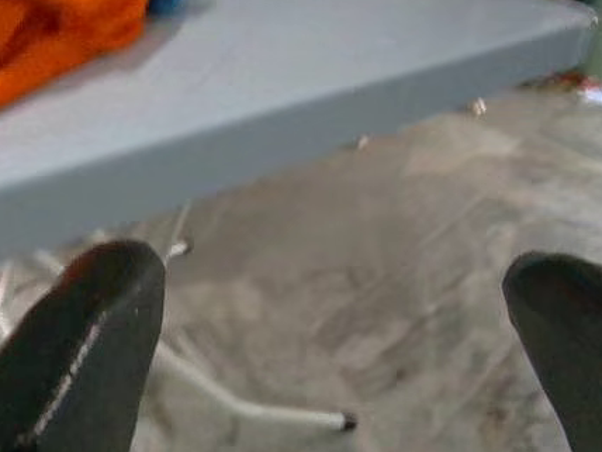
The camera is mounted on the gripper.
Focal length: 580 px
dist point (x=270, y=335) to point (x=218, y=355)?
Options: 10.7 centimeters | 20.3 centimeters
10.7 centimeters
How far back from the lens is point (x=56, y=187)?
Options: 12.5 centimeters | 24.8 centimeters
24.8 centimeters
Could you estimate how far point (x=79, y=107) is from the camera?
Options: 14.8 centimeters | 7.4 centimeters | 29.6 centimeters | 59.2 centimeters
29.6 centimeters
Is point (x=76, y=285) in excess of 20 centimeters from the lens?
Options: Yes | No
No
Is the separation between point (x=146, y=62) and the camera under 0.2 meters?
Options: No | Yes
No
